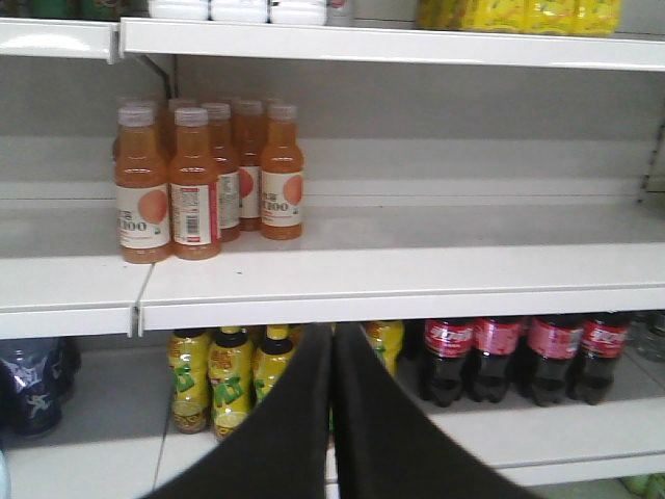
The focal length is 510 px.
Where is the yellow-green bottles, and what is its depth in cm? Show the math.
Location: (234, 379)
Opposite edges: (211, 382), (251, 382)
Span in pixels = 251 − 211 = 40 px
Actual span ≈ 5.8 cm
Depth = focal length × actual span ÷ span in pixels = 510 × 5.8 ÷ 40 = 74.0 cm
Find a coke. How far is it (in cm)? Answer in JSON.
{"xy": [504, 359], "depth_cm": 86.1}
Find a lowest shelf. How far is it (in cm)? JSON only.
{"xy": [582, 430], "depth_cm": 85.2}
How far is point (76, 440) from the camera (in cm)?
78.4
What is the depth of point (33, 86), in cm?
79.7
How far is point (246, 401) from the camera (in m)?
0.77
